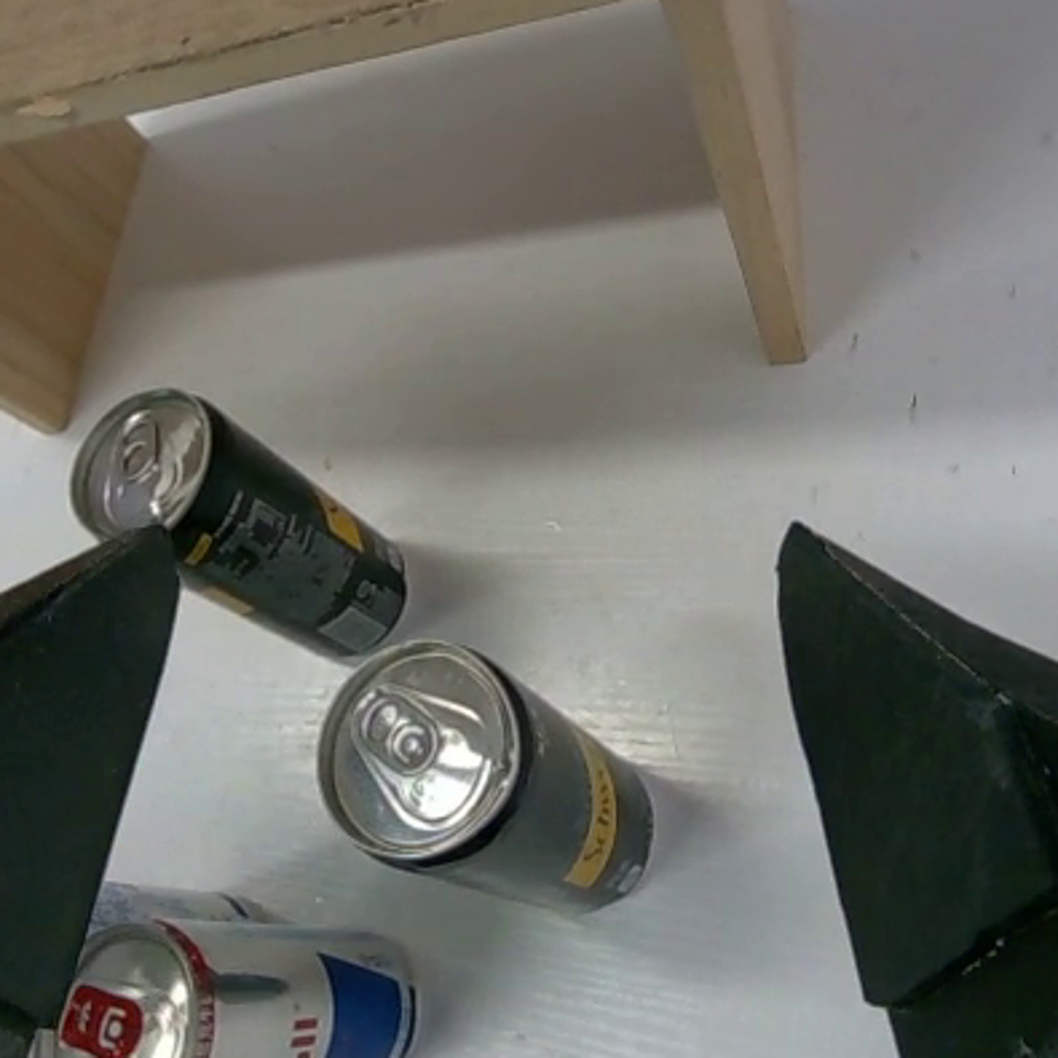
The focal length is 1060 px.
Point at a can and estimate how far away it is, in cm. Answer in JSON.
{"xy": [454, 772], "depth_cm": 25.3}
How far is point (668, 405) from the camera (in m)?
0.442
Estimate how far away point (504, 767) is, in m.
0.251
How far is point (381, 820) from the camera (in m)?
0.255
